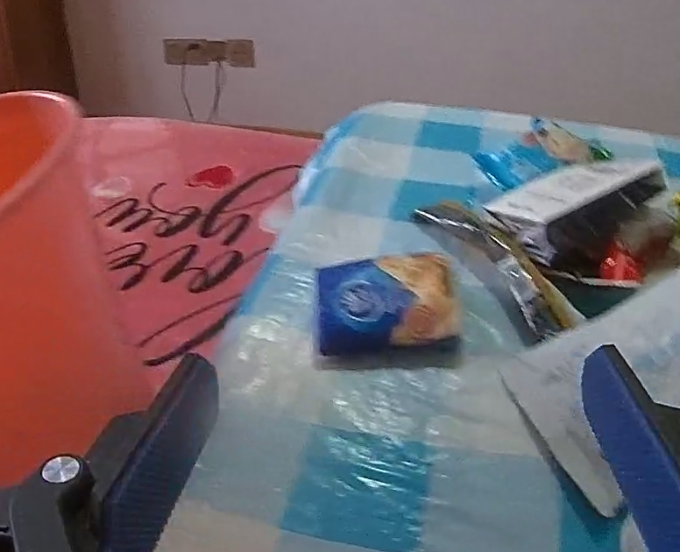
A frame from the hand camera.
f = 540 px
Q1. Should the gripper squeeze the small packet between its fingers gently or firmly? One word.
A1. Gently

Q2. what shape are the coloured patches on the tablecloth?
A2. They're squares or rectangles in a checked pattern.

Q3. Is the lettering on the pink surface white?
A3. No, the lettering on the pink surface is black.

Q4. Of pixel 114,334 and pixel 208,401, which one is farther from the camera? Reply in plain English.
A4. Probably pixel 114,334.

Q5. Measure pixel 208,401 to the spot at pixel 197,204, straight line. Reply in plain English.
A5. Around 49.9 centimeters, point to point.

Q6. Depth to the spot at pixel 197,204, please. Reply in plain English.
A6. Roughly 58.5 centimeters.

